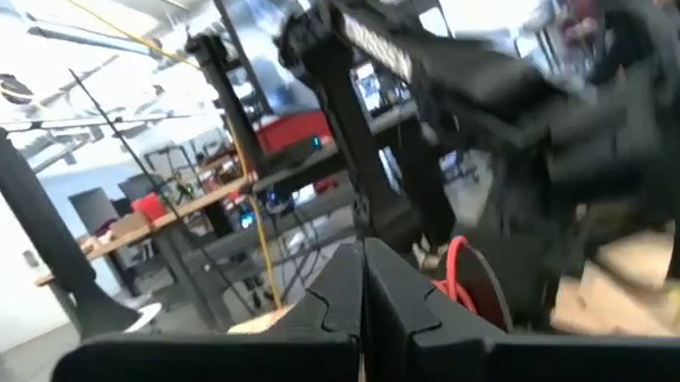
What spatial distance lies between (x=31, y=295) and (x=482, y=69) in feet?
19.756

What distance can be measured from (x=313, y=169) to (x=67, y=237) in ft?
4.402

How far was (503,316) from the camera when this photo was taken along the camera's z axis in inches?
8.47

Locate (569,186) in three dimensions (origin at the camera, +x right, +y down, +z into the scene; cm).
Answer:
(13.2, -0.2, 22.5)

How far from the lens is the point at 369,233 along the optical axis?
1.662 feet

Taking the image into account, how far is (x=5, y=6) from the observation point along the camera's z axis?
2.805m

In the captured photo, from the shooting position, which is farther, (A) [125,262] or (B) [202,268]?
(A) [125,262]

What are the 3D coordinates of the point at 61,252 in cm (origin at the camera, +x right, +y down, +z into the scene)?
(-118.8, 26.0, 157.9)

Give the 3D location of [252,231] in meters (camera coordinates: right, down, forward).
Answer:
(-0.575, 0.266, 2.488)

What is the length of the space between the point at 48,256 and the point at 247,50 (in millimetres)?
1394

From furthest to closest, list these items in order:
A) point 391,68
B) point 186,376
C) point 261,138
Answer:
point 261,138 → point 391,68 → point 186,376

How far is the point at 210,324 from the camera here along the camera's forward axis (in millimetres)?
2606

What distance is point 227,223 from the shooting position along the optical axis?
2.939m

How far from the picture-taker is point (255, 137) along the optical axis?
100.6 cm

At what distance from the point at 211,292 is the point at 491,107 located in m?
2.652

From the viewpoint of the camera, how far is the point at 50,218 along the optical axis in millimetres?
1574

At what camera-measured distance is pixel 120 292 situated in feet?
11.390

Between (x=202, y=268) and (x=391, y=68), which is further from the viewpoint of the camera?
(x=202, y=268)

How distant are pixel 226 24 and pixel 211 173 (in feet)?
6.055

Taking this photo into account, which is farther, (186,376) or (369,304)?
(369,304)

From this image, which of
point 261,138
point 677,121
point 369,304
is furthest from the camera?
point 261,138

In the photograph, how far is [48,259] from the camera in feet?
5.146

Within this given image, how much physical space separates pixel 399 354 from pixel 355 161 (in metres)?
0.426
